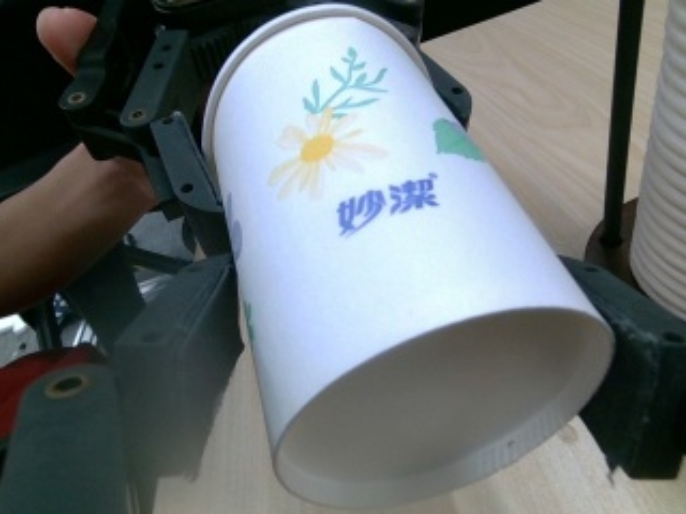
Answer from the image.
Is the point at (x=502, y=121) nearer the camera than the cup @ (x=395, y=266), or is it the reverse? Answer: The cup @ (x=395, y=266).
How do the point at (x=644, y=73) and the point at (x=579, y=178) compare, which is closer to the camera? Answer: The point at (x=579, y=178).
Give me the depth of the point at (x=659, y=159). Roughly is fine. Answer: 140 mm.
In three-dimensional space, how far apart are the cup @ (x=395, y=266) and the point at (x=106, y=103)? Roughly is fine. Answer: 118 mm.
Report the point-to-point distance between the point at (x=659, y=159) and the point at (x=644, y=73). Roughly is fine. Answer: 206 mm.
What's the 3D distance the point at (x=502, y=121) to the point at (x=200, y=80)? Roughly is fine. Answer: 220 mm.
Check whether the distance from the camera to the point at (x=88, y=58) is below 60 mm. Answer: No.
